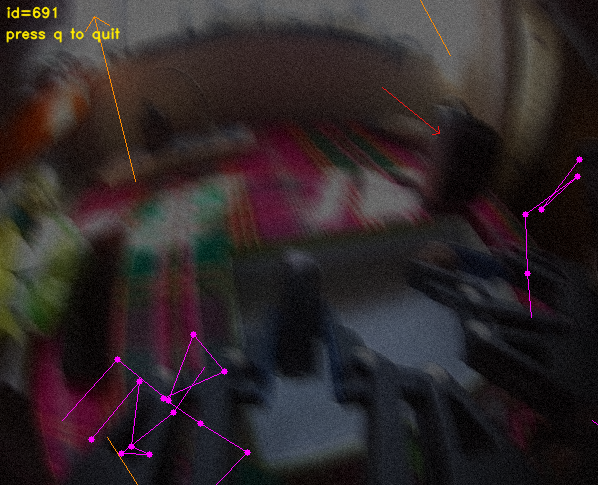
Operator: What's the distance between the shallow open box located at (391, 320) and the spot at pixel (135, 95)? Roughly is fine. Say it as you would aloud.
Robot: fifty-five centimetres
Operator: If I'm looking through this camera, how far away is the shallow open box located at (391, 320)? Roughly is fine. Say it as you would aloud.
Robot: seventeen centimetres
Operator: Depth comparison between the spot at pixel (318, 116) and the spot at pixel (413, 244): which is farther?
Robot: the spot at pixel (318, 116)
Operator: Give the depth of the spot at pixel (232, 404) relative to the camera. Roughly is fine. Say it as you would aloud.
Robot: six centimetres
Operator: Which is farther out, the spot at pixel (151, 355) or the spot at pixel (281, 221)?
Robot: the spot at pixel (281, 221)
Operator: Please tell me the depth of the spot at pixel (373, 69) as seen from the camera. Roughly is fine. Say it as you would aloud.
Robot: thirty-seven centimetres
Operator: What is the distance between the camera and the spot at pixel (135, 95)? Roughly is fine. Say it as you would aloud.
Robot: twenty-eight centimetres
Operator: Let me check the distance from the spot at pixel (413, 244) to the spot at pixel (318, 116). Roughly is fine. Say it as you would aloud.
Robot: thirty-eight centimetres
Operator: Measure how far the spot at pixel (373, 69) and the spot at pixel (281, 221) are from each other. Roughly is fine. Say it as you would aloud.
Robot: forty-four centimetres
